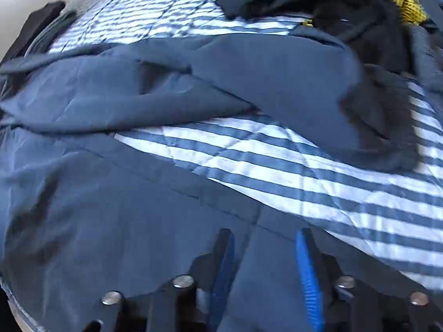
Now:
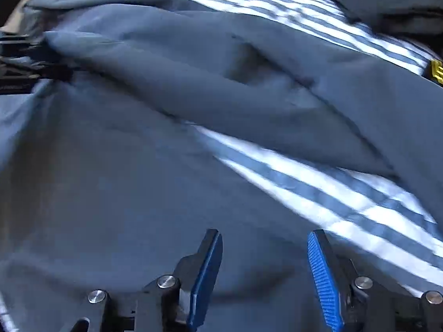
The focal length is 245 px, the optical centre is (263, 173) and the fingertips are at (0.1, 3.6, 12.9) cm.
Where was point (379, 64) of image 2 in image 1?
[226, 36]
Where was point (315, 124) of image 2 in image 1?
[194, 97]
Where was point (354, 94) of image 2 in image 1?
[213, 65]
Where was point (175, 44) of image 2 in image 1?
[103, 78]
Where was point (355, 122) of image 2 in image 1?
[214, 86]
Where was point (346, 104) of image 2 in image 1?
[211, 74]
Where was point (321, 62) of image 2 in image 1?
[188, 52]
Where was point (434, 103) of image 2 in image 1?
[275, 48]
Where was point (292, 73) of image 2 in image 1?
[176, 68]
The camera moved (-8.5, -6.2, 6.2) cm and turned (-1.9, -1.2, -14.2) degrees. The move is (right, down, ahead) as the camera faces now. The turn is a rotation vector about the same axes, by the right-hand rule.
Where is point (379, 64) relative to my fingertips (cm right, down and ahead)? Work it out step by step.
Match in image 1: (226, 36)
Lens distortion: too large to triangulate
Depth ~ 15.8 cm
Right of the camera ~ 8.9 cm
Down from the camera ~ -8.3 cm
Offset = (right, down, depth) - fingertips = (8.9, -8.3, 15.8) - (0.1, 3.6, 12.9) = (8.8, -11.9, 2.9) cm
Between the fingers? no
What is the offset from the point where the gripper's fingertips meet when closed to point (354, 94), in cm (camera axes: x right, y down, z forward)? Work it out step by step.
Match in image 1: (213, 65)
Lens distortion: too large to triangulate
Depth ~ 15.9 cm
Right of the camera ~ 6.5 cm
Down from the camera ~ -5.6 cm
Offset = (right, down, depth) - fingertips = (6.5, -5.6, 15.9) - (0.1, 3.6, 12.9) = (6.4, -9.2, 3.0) cm
Between the fingers? no
